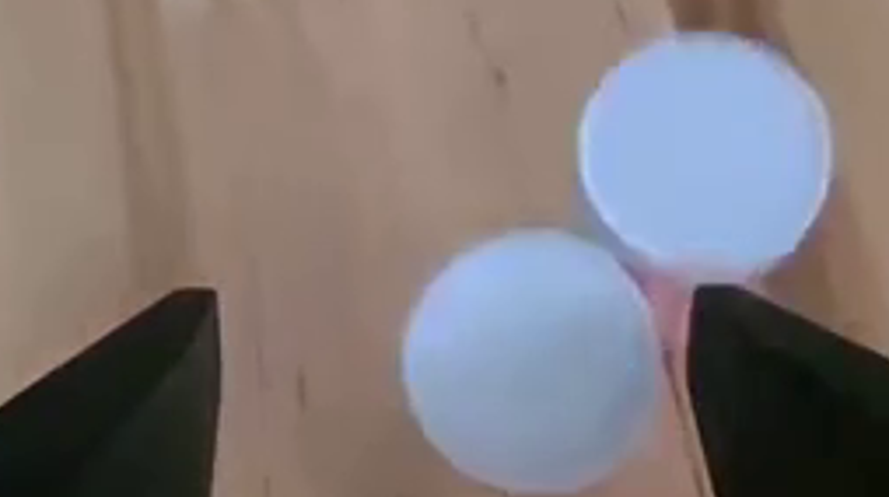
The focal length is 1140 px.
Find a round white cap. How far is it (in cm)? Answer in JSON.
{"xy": [530, 344], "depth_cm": 11.6}
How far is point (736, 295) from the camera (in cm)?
10.3
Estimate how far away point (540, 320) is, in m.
0.12
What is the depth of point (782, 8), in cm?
18.5
